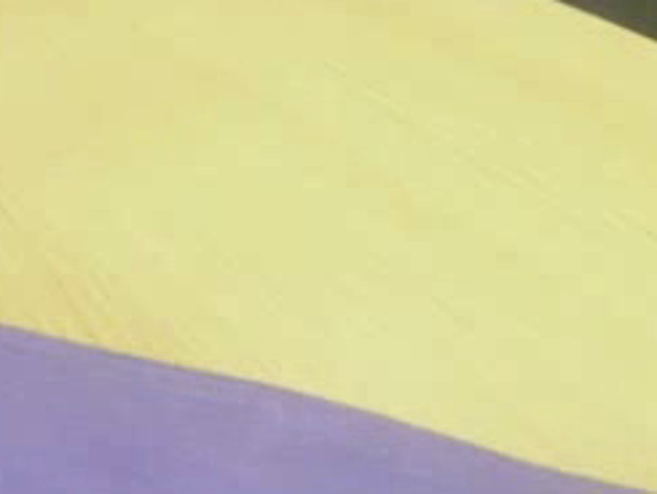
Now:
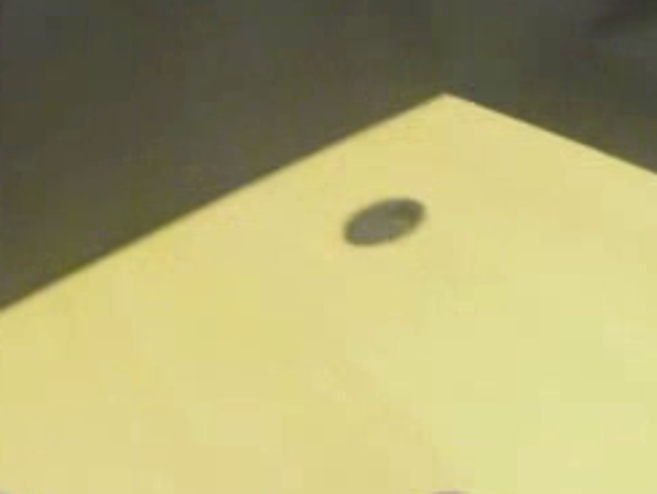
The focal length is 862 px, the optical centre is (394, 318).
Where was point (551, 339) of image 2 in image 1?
[76, 42]
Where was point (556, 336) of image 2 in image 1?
[83, 40]
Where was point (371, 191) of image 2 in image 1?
out of view
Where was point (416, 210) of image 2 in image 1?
out of view
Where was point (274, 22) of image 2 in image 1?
out of view
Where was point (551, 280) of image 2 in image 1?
out of view
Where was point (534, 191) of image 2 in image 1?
out of view
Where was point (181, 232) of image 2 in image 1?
out of view
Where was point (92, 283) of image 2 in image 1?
out of view
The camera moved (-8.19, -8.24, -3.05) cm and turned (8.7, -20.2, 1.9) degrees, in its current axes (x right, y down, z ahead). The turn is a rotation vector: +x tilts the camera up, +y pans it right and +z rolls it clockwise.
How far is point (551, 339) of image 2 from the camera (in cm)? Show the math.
Match in image 1: (76, 42)
Lens distortion: too large to triangulate
Estimated depth ≈ 38.2 cm
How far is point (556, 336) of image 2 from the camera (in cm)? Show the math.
Match in image 1: (83, 40)
Lens distortion: too large to triangulate
Estimated depth ≈ 38.3 cm
